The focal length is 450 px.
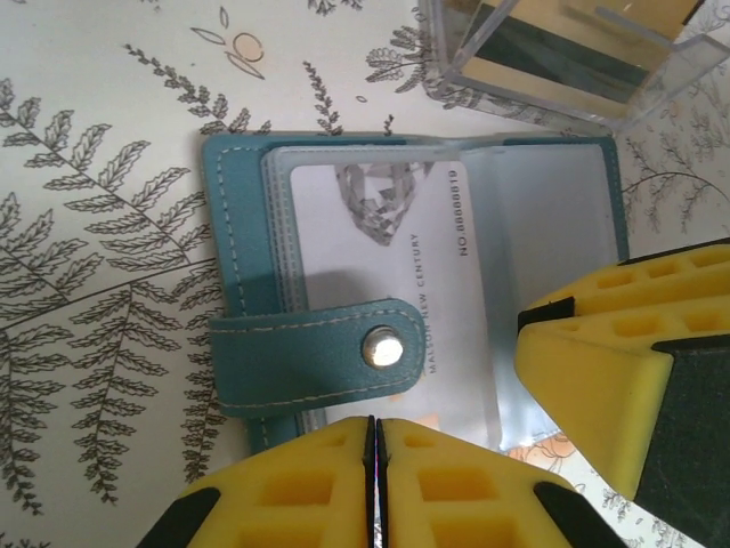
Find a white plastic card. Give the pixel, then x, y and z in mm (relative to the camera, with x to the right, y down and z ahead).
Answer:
[388, 263], at (5, -3, 118)

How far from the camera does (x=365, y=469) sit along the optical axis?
0.07m

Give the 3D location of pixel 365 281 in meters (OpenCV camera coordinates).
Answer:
(-0.001, 0.002, 0.115)

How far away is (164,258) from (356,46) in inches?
3.19

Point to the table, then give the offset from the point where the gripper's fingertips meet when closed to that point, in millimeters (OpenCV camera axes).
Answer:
(103, 228), offset (-58, -44, 0)

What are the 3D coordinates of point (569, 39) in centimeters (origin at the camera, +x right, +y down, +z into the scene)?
(6.5, -7.6, 14.3)

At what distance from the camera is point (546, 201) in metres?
0.15

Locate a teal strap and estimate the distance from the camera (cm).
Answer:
[297,365], 9.2 cm

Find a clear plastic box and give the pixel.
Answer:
(639, 80)

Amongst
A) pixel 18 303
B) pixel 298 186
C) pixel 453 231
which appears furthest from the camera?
pixel 453 231

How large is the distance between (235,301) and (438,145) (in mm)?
72

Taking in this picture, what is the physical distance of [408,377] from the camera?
0.10 meters

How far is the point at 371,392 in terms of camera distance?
9.7cm

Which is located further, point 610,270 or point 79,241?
point 610,270

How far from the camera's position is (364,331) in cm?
9.6

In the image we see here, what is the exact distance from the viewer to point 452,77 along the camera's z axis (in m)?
0.14

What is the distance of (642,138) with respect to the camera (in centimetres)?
20.9

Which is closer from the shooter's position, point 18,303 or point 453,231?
point 18,303

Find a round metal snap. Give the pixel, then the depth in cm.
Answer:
(382, 346), 9.6 cm

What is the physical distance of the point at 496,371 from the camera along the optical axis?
13.5cm

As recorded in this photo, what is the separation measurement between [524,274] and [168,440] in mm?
110

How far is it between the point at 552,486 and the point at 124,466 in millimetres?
84
